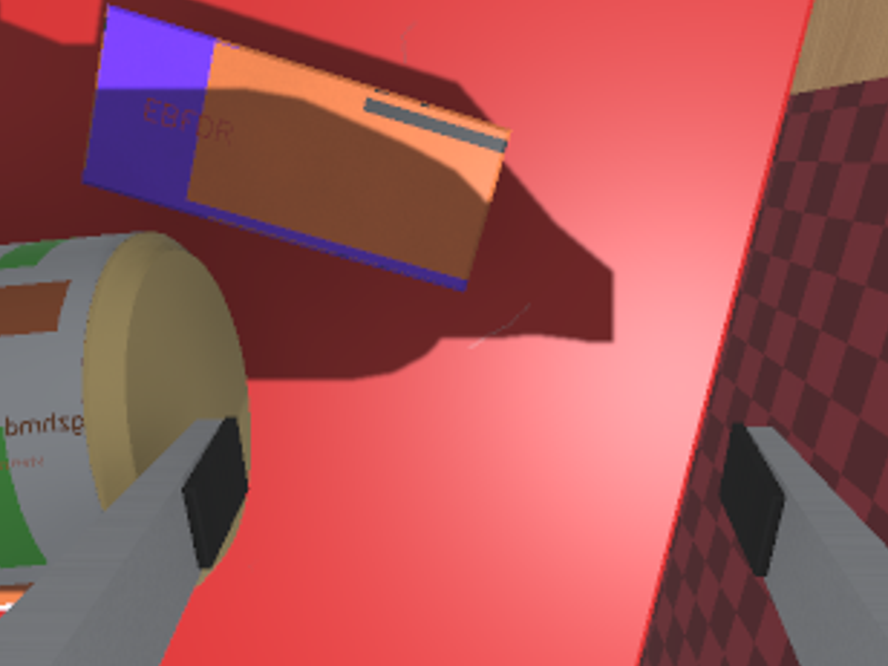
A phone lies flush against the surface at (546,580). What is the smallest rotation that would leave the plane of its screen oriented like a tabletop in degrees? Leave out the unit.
0

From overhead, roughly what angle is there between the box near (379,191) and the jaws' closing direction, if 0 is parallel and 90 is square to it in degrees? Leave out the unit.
16

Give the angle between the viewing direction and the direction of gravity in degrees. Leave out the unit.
13

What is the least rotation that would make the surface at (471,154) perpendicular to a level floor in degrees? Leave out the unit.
90

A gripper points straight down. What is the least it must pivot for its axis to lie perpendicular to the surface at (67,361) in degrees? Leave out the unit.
31

